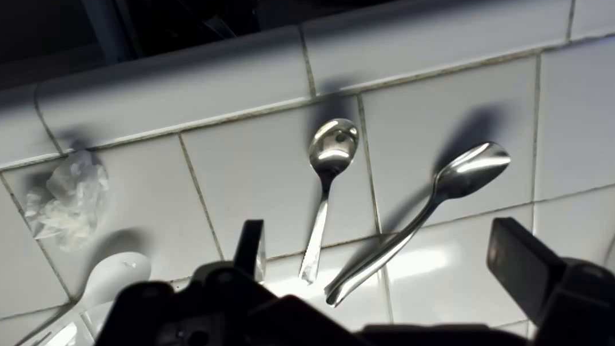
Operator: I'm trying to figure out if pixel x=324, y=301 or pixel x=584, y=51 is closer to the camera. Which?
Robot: Pixel x=584, y=51.
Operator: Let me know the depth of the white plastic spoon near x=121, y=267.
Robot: 278 millimeters.
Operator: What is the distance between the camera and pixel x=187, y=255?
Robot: 288 millimeters.
